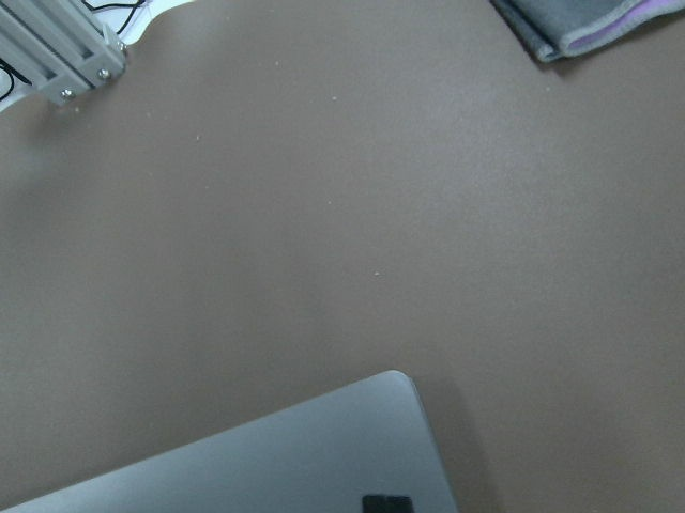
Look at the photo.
How far away from the viewer does the spot at <374, 416> sit? Somewhere near 23.5 cm.
What depth does the camera see the spot at <440, 71> at? Roughly 30.4 cm from the viewpoint.
What distance separates the spot at <136, 398> from the camera? Close to 28.4 cm.
Which is nearer in depth, the spot at <486, 438> or the spot at <97, 115>? Pretty sure it's the spot at <486, 438>.
Estimate depth: the spot at <85, 120>. Somewhere near 38.0 cm.
What is the Euclidean distance between the spot at <136, 398> and the spot at <374, 416>? approx 14.2 cm
depth from camera for the spot at <483, 277> The camera is 25.2 cm from the spot at <483, 277>.
